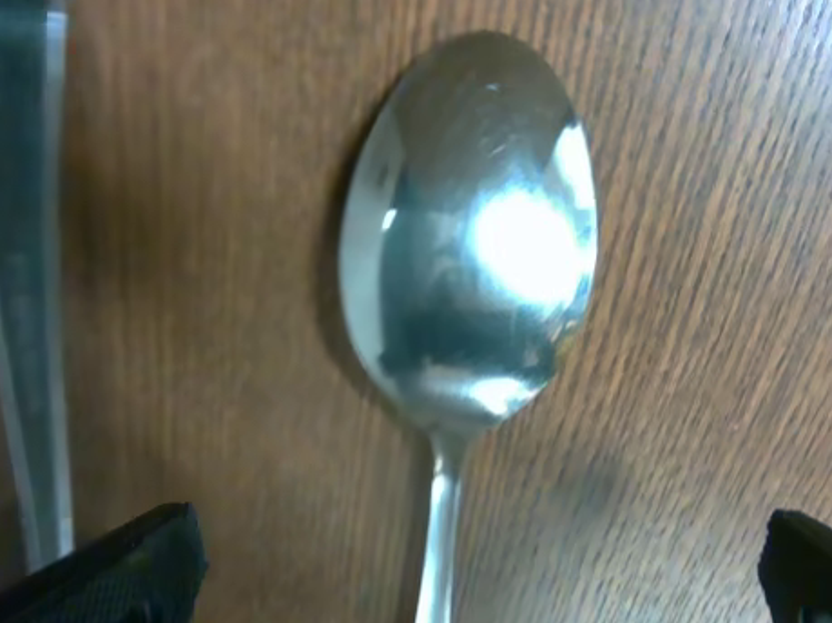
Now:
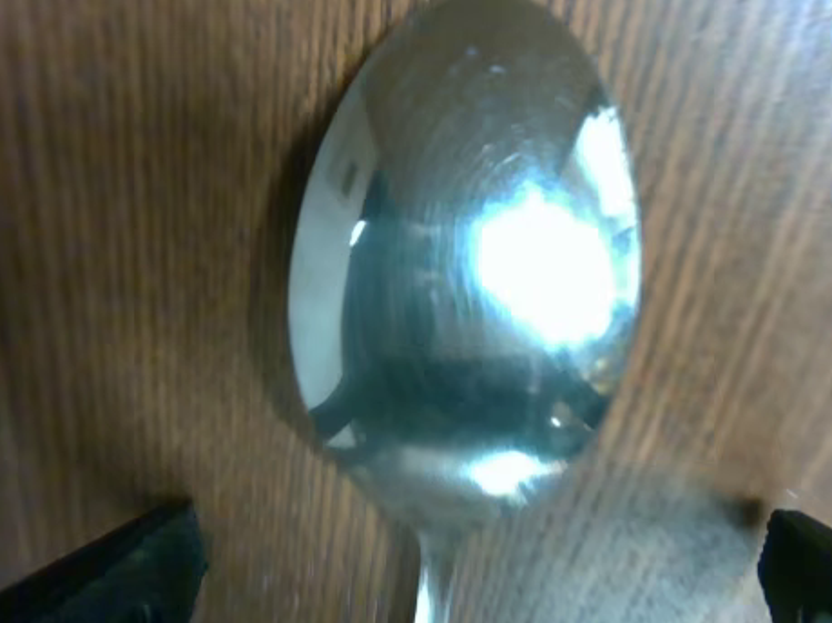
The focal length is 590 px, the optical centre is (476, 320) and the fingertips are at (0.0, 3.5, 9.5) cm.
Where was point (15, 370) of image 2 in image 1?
[130, 313]
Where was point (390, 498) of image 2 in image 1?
[411, 411]
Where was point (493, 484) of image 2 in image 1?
[491, 405]
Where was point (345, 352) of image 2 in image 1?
[380, 304]
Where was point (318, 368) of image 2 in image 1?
[360, 315]
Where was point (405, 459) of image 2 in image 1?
[423, 382]
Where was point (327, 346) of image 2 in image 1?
[367, 299]
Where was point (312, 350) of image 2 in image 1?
[356, 301]
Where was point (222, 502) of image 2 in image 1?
[279, 424]
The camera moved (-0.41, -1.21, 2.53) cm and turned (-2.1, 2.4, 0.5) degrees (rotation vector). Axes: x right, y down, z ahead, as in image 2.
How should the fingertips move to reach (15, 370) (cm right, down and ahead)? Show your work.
Match in image 1: (130, 313)
Lens distortion: small
Without the rotation = (130, 313) rotated by (2.1, -2.4, -0.5) degrees = (95, 294)
Parallax in x = 95 - 15 = 80 px
Pixels from centre = 95 - 476 = -381 px
Depth = (focal length · move right - pixels from centre · move ahead) / parallax = (590 · (-0.41) - (-381) · 2.53) / 80 = (-241.9 - (-963.93)) / 80 = 722.03 / 80 = 9.0 cm
Right of the camera = (x - centre x) · depth / focal length = (15 - 476) · 9.0 / 590 = -7.0 cm
Down from the camera = (y - centre y) · depth / focal length = (370 - 320) · 9.0 / 590 = 0.8 cm
Offset = (right, down, depth) - fingertips = (-7.0, 0.8, 9.0) - (0.0, 3.5, 9.5) = (-7.0, -2.7, -0.5) cm
Between the fingers? no
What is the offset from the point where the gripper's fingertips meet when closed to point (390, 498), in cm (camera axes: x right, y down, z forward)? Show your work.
Match in image 1: (411, 411)
Lens distortion: small
Without the rotation = (411, 411) rotated by (2.1, -2.4, -0.5) degrees = (387, 390)
Parallax in y = 390 - 498 = -108 px
Pixels from centre = 390 - 320 = 70 px
Depth = (focal length · move down - pixels from centre · move ahead) / parallax = (590 · (-1.21) - 70 · 2.53) / (-108) = (-713.9 - 177.1) / (-108) = -891 / (-108) = 8.2 cm
Right of the camera = (x - centre x) · depth / focal length = (390 - 476) · 8.2 / 590 = -1.2 cm
Down from the camera = (y - centre y) · depth / focal length = (498 - 320) · 8.2 / 590 = 2.5 cm
Offset = (right, down, depth) - fingertips = (-1.2, 2.5, 8.2) - (0.0, 3.5, 9.5) = (-1.2, -1.0, -1.3) cm
Between the fingers? maybe
